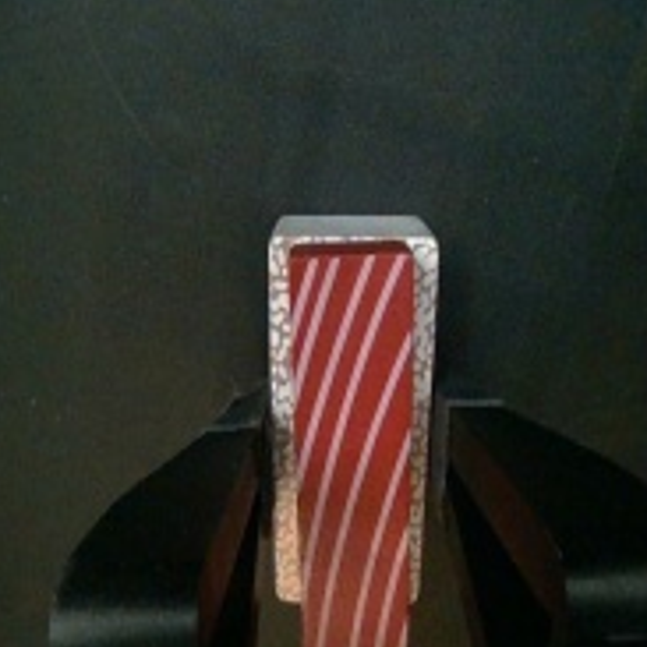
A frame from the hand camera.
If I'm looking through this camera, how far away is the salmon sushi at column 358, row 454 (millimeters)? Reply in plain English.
Estimated at 119 millimeters.
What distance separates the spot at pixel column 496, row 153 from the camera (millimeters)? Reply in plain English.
138 millimeters, roughly.
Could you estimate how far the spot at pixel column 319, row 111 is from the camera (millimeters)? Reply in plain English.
139 millimeters, roughly.
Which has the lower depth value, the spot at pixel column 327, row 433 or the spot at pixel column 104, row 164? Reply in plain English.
The spot at pixel column 327, row 433 is the nearer one.
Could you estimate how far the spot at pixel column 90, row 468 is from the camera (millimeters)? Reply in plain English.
The depth is 166 millimeters.
